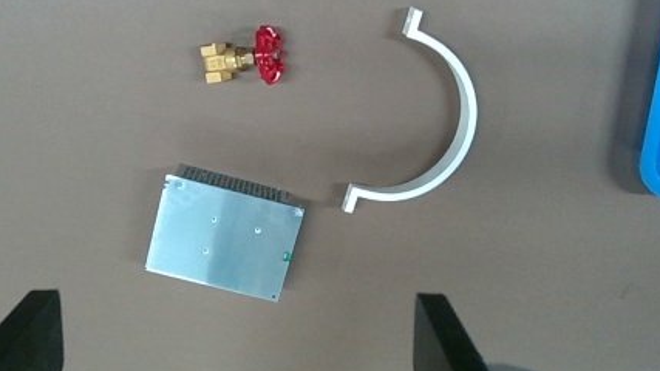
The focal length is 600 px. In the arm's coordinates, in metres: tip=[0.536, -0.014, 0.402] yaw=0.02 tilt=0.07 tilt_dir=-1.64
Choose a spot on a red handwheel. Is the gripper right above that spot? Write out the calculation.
Red handwheel: at (268, 47)
Going straight down, the gripper lands at: (267, 97)
Offset right in the picture ≈ 0.003 m
Offset up in the picture ≈ 0.050 m
Picture right, in the arm's axes = (cos(yaw), sin(yaw)) = (cos(0.02), sin(0.02)) = (1.000, 0.020)
Picture up, in the arm's axes = (-sin(yaw), cos(yaw)) = (-0.020, 1.000)
Move = offset right × picture right + offset up × picture up = 0.003 × (1.000, 0.020) + 0.050 × (-0.020, 1.000) = (0.002, 0.050) m
Goal = tip + move = (0.536, -0.014) + (0.002, 0.050) = (0.538, 0.036) m
Length of the move = √(0.002² + 0.050²) = 0.050 m
Lined up (within 0.02 m)? 0.050 ≥ 0.02, so no
